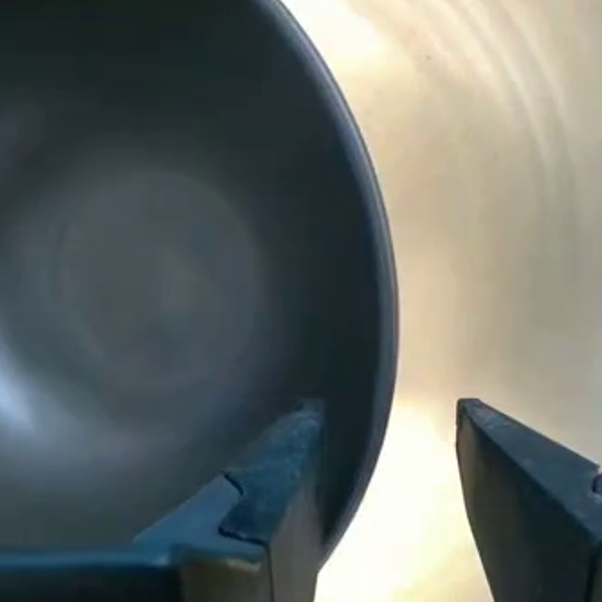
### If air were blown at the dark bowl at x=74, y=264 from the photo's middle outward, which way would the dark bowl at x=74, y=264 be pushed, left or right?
Left.

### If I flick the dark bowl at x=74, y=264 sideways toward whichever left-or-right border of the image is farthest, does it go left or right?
Right.

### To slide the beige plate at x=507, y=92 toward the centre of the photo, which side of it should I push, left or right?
Right.

